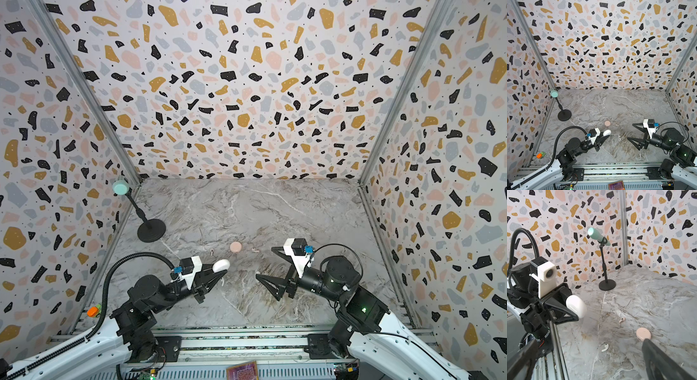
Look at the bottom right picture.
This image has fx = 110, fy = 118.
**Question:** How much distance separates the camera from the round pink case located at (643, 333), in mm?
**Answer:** Depth: 388 mm.

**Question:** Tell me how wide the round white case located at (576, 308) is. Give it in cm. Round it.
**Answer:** I'd say 3 cm.

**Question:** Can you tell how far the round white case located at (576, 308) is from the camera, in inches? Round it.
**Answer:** It's 8 in away.

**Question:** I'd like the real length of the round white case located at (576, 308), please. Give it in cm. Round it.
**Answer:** I make the round white case located at (576, 308) about 5 cm.

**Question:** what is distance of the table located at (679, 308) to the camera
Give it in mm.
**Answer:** 463 mm.

